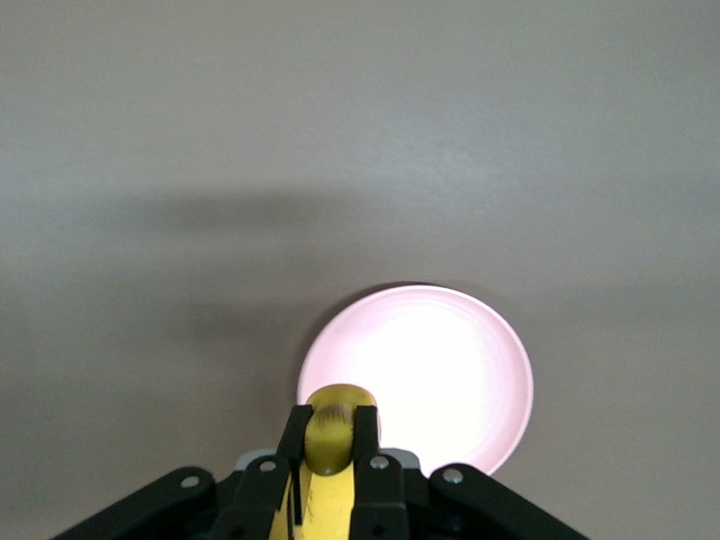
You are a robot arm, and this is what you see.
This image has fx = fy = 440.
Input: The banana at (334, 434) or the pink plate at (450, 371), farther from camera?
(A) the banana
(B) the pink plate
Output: (B) the pink plate
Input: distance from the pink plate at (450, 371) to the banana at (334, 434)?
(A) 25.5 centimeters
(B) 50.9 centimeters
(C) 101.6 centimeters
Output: (A) 25.5 centimeters
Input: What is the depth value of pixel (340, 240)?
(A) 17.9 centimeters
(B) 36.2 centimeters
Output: (B) 36.2 centimeters
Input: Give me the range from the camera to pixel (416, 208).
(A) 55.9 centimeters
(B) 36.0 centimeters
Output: (B) 36.0 centimeters
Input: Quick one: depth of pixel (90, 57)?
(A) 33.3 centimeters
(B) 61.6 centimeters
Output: (A) 33.3 centimeters
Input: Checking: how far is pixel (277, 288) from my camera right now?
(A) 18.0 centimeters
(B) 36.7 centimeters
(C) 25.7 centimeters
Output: (B) 36.7 centimeters
